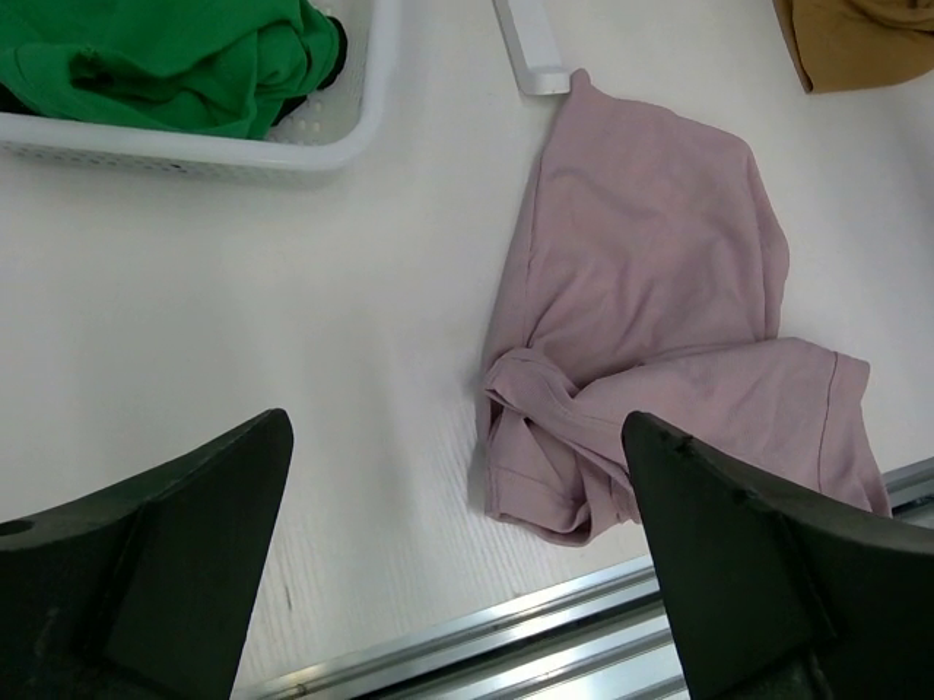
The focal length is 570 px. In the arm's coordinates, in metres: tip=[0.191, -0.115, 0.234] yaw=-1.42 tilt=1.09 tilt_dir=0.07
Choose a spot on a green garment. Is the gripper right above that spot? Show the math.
Green garment: at (196, 66)
Going straight down, the gripper lands at: (411, 458)
Gap right in the image: about -0.129 m
Gap up in the image: about 0.204 m
Image right, in the arm's axes = (cos(yaw), sin(yaw)) = (cos(-1.42), sin(-1.42)) = (0.150, -0.989)
Image up, in the arm's axes = (-sin(yaw), cos(yaw)) = (0.989, 0.150)
Move = gap right * image right + gap up * image up = -0.129 * (0.150, -0.989) + 0.204 * (0.989, 0.150) = (0.182, 0.158) m
Goal = tip + move = (0.191, -0.115) + (0.182, 0.158) = (0.373, 0.043) m
Distance to move = sqrt(0.182^2 + 0.158^2) = 0.241 m
Lined up (within 0.02 m)? 0.241 >= 0.02, so no
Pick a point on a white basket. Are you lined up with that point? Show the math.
White basket: at (332, 127)
Going straight down, the gripper lands at: (411, 458)
Gap right in the image: about -0.063 m
Gap up in the image: about 0.225 m
Image right, in the arm's axes = (cos(yaw), sin(yaw)) = (cos(-1.42), sin(-1.42)) = (0.150, -0.989)
Image up, in the arm's axes = (-sin(yaw), cos(yaw)) = (0.989, 0.150)
Move = gap right * image right + gap up * image up = -0.063 * (0.150, -0.989) + 0.225 * (0.989, 0.150) = (0.213, 0.096) m
Goal = tip + move = (0.191, -0.115) + (0.213, 0.096) = (0.404, -0.019) m
Distance to move = sqrt(0.213^2 + 0.096^2) = 0.234 m
Lined up (within 0.02 m)? 0.234 >= 0.02, so no
